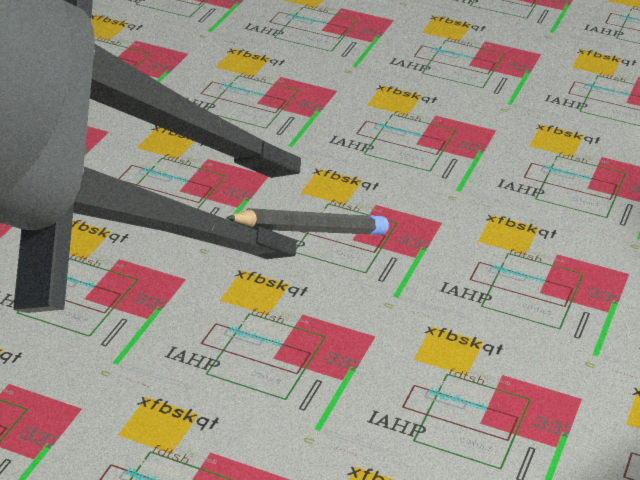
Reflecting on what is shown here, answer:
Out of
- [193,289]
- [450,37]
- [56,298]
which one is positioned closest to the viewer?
[56,298]

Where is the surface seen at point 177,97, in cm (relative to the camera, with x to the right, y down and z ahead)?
(-4.4, -4.4, 41.6)

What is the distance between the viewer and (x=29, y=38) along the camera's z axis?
32.7 cm

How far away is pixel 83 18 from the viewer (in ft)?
1.227

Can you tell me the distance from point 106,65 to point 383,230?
0.156 m

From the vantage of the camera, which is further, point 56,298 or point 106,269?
point 106,269

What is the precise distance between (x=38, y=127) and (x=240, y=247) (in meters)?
0.125

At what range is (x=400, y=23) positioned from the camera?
8.139ft

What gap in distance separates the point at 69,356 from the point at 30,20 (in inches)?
56.75

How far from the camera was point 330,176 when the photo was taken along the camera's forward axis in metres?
2.080

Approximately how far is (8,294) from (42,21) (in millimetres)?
1540

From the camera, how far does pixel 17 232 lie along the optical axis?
76.21 inches

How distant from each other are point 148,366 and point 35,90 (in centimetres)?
141.8

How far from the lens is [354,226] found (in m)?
0.495

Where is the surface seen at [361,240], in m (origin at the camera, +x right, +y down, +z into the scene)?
(0.060, 0.001, 1.954)

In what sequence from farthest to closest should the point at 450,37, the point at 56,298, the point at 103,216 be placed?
the point at 450,37 > the point at 103,216 > the point at 56,298

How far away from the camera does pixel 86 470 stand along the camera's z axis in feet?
5.184

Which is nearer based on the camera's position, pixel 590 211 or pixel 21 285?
pixel 21 285

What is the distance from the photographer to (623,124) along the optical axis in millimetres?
2235

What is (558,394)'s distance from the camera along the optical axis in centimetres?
171.5

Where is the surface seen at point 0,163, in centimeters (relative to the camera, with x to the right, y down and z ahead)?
(-7.8, -1.9, 33.1)

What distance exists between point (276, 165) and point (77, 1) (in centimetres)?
10.0
